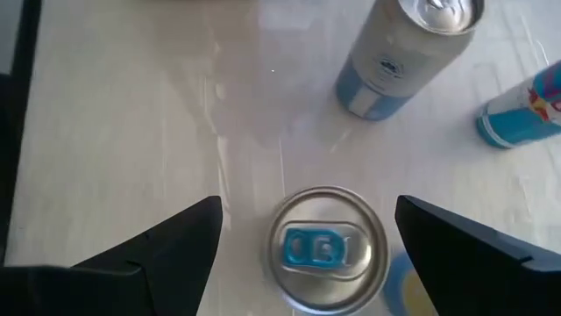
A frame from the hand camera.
side-to-side offset of the Red Bull can at column 519, row 119 from fingertips
A rough figure will do. -> 19 centimeters right
Camera-to-Red Bull can at column 519, row 119 range? A rough figure will do. -> about 24 centimeters
